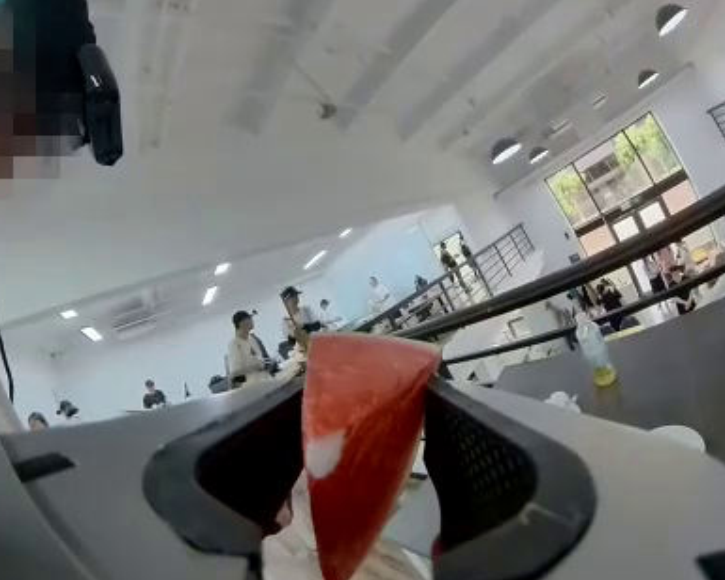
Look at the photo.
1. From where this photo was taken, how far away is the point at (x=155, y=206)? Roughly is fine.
2.1 meters.
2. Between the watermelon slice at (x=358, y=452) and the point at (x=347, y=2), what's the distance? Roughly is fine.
3.3 meters.
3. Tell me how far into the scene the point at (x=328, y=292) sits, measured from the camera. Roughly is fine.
6.7 meters.
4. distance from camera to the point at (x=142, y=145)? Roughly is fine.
2.0 meters.
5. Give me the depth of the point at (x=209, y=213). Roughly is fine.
2.5 meters.
